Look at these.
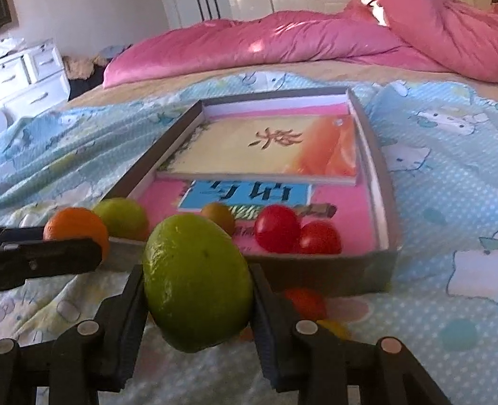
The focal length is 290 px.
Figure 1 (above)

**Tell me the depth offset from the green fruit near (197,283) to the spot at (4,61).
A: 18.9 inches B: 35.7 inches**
B

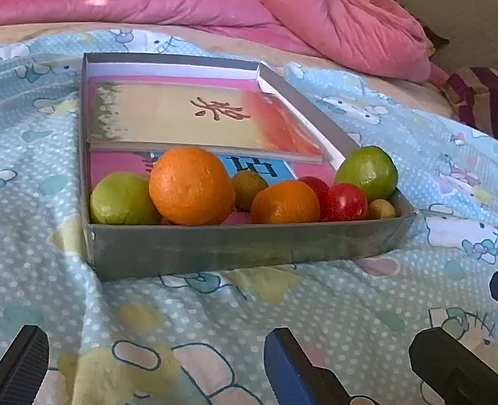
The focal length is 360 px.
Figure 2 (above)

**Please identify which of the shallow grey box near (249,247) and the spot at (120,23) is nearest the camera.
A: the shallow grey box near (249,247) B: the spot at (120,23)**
A

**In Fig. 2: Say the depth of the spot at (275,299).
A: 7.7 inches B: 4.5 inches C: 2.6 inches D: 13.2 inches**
A

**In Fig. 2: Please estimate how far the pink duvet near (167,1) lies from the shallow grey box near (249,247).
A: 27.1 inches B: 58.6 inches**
A

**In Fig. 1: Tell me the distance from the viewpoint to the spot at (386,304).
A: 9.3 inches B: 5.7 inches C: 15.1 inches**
B

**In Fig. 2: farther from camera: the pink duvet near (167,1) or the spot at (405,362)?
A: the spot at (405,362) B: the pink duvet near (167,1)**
B

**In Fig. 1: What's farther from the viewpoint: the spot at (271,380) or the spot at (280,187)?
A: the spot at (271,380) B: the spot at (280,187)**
B

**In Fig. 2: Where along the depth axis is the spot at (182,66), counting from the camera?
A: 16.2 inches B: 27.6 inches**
A

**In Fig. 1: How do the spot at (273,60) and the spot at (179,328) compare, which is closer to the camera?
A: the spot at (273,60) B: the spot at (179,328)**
B

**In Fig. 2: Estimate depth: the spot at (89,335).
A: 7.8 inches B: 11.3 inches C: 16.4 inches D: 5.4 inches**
D

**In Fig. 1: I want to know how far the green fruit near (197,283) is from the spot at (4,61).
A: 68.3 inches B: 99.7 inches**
A

